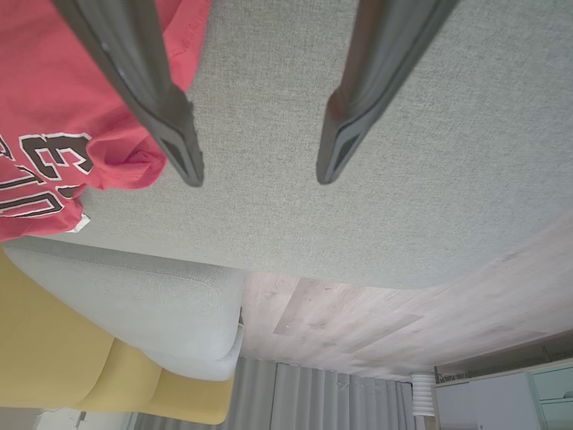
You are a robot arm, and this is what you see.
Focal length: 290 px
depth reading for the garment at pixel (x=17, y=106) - 18.0 centimetres.
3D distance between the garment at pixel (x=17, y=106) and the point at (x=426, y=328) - 211.4 centimetres.
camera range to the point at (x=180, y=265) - 64.2 centimetres.
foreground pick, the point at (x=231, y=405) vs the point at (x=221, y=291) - The point at (x=221, y=291).
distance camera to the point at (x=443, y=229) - 32.5 centimetres.
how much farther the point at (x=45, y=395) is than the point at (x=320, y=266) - 56.8 centimetres.
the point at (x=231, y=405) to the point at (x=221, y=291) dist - 325.2 centimetres.
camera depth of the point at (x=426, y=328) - 185.8 centimetres.
